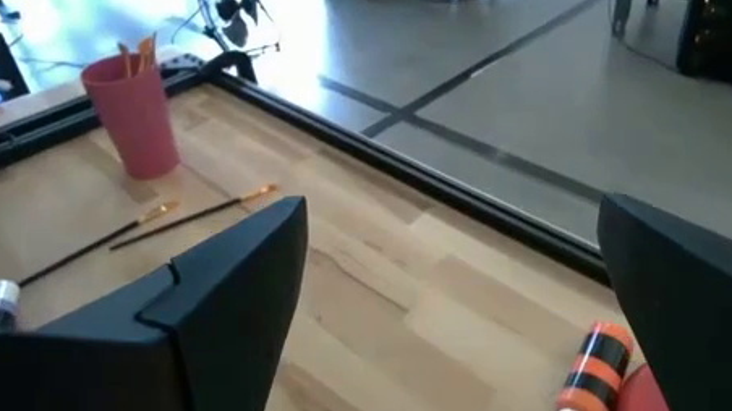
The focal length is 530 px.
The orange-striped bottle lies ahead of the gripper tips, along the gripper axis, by 0.16 m.
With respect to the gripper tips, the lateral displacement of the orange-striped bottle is 0.10 m to the right.
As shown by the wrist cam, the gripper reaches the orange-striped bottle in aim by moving down.
